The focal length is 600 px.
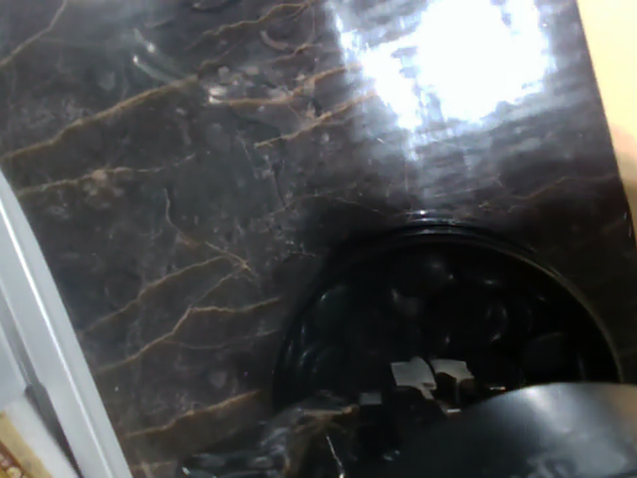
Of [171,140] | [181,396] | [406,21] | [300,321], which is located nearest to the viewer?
[300,321]

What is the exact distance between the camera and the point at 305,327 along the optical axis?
0.224 metres

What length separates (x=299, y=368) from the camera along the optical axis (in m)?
0.228

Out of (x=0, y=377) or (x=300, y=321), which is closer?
(x=300, y=321)

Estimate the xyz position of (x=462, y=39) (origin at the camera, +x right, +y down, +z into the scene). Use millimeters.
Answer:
(59, -82, 248)

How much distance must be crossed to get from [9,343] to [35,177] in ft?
0.284

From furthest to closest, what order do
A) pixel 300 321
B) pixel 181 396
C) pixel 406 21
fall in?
pixel 181 396, pixel 406 21, pixel 300 321

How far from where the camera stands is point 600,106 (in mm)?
245

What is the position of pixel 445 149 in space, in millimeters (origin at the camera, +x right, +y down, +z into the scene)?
(54, -38, 257)

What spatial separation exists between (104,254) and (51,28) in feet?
0.339

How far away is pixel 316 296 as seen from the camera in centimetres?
22.2

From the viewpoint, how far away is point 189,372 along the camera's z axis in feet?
0.958

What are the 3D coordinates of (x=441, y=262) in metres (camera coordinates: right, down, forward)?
(0.045, 0.008, 0.218)

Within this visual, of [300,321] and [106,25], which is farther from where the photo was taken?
[106,25]

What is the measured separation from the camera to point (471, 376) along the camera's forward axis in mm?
226

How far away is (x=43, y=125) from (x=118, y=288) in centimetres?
8.3

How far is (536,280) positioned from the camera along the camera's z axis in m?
0.212

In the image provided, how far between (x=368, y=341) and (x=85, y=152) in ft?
0.517

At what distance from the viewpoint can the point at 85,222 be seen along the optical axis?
11.22 inches

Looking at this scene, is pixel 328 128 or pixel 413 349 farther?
pixel 328 128

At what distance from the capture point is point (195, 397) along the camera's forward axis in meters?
0.294

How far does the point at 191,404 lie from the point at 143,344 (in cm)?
3.7

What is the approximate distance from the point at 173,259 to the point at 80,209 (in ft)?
0.163
